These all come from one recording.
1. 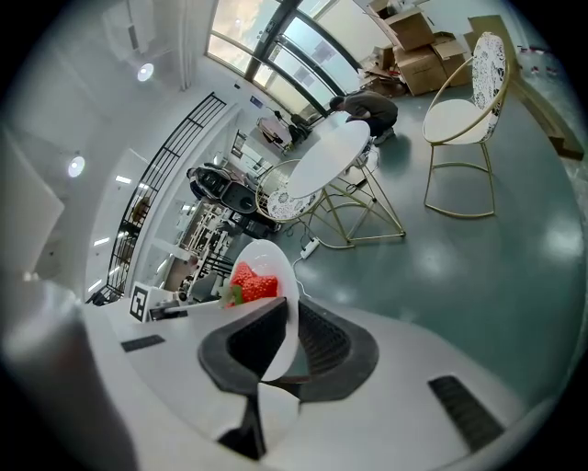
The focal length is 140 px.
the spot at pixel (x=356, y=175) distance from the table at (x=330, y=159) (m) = 0.99
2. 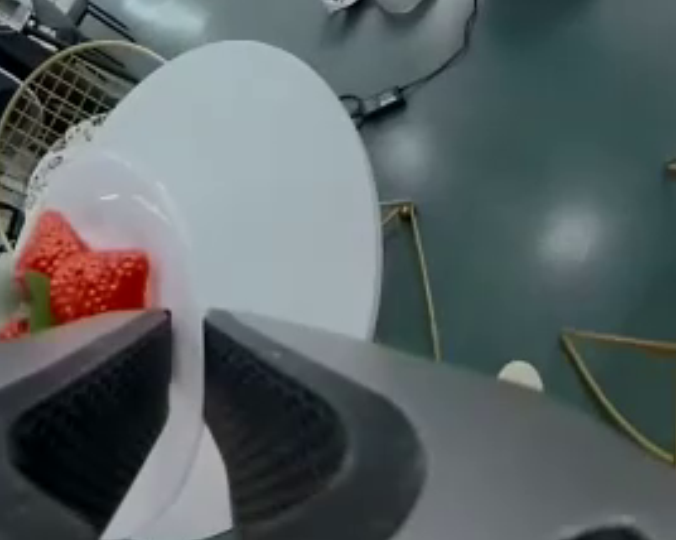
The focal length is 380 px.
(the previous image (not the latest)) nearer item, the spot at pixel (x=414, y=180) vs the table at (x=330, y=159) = table at (x=330, y=159)
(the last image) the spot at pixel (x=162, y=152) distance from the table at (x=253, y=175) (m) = 0.14
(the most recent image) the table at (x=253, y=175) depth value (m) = 0.29
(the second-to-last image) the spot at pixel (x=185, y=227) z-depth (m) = 3.59
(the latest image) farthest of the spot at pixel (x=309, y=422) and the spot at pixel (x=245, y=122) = spot at pixel (x=245, y=122)
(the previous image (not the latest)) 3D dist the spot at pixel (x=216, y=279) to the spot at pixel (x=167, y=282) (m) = 5.25
